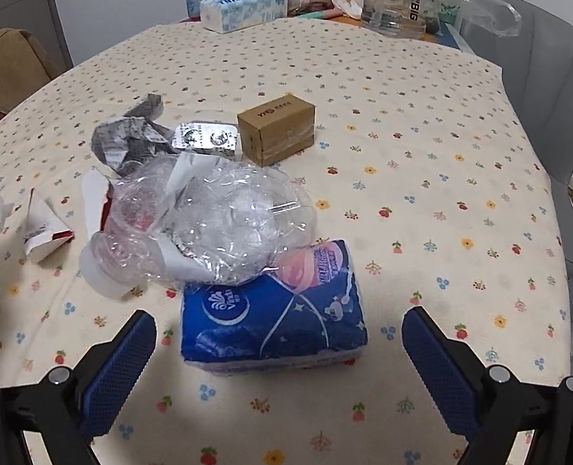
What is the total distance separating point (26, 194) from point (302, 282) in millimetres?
245

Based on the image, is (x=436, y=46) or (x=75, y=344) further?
(x=436, y=46)

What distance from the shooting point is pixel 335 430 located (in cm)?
10.5

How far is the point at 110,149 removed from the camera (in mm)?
151

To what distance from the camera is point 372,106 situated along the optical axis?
259 millimetres

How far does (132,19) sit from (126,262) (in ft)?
4.742

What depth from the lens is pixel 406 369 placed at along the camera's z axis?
120 millimetres

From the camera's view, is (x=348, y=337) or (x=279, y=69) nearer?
(x=348, y=337)

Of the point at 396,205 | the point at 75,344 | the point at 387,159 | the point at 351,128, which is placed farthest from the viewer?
the point at 351,128

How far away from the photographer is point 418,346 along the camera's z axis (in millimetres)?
96

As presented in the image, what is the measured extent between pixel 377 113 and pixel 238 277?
8.01 inches

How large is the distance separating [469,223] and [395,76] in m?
0.227

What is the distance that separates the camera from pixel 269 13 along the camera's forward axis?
1.501 feet

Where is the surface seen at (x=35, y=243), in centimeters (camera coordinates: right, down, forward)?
(-15.4, 0.8, 14.5)

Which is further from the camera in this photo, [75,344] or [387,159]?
[387,159]

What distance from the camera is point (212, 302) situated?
0.122 m

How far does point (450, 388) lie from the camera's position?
0.235 feet

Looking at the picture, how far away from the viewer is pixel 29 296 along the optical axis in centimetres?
13.8

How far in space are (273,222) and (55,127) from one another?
1.010 ft

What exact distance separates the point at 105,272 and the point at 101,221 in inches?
1.51

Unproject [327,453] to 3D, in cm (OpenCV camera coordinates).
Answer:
(1.7, 8.6, 9.9)

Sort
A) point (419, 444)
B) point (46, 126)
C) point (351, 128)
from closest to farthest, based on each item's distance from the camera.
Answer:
1. point (419, 444)
2. point (351, 128)
3. point (46, 126)

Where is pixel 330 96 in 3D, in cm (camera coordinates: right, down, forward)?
(4.2, -12.7, 27.1)
